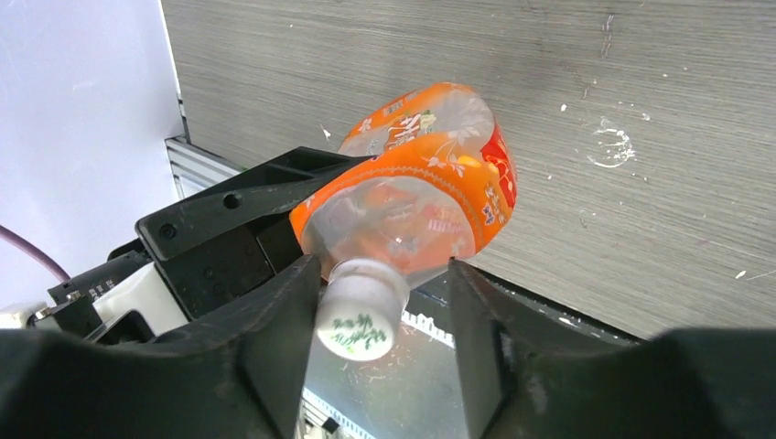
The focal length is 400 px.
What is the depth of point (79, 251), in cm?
66.8
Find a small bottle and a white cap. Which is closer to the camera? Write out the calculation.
Small bottle: pixel (411, 212), depth ≈ 16.6 cm
White cap: pixel (364, 299), depth ≈ 13.3 cm
Depths: 13.3 < 16.6
Closer to the camera: white cap
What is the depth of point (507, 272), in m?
0.424
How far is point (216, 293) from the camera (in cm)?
21.3
